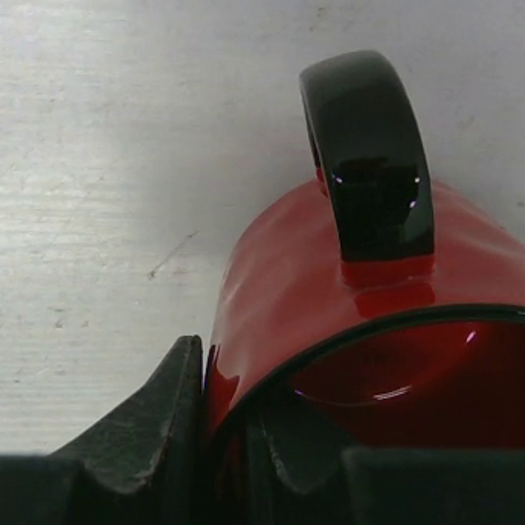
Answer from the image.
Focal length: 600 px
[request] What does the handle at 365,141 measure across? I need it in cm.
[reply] 1.5 cm
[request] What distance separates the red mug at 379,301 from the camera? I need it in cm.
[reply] 9.1 cm
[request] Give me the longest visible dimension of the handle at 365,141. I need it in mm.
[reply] 32 mm
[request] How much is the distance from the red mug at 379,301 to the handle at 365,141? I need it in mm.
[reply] 24 mm
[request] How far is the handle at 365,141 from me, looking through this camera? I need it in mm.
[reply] 86 mm
